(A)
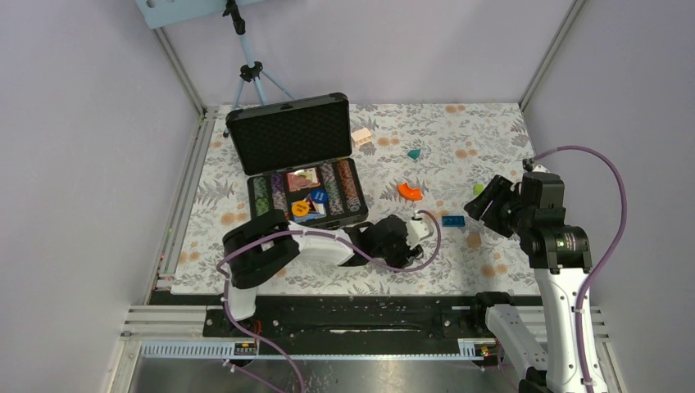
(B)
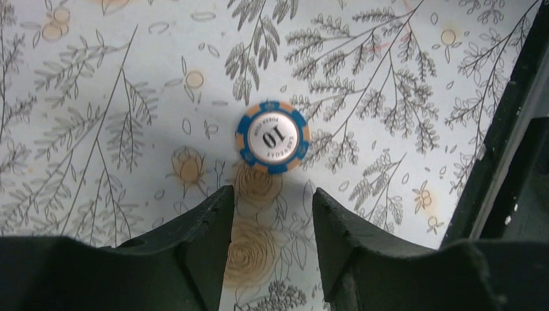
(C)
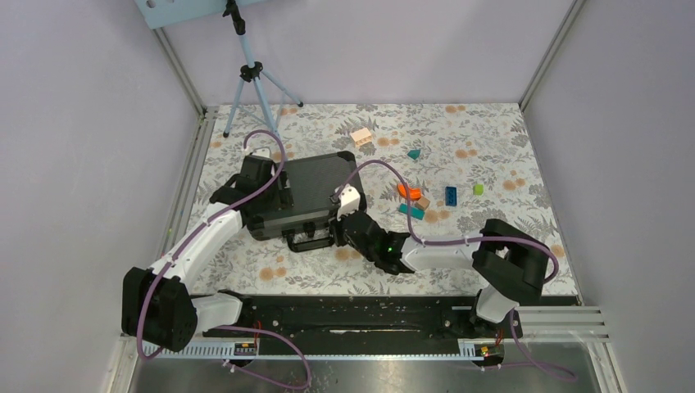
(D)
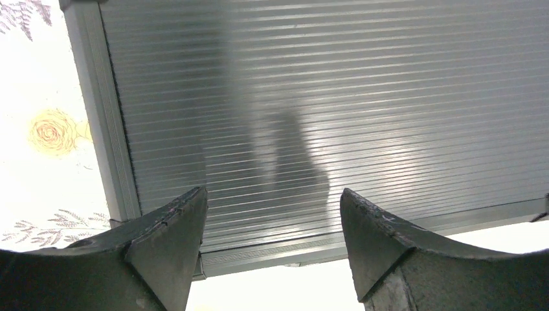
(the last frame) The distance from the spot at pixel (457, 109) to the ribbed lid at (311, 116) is 92 mm.
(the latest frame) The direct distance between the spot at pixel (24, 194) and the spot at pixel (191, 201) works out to 214 mm.
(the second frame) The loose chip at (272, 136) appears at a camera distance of 154 mm.
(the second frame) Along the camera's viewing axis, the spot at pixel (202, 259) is 87 mm out.
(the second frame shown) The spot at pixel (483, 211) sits 172 mm from the camera.
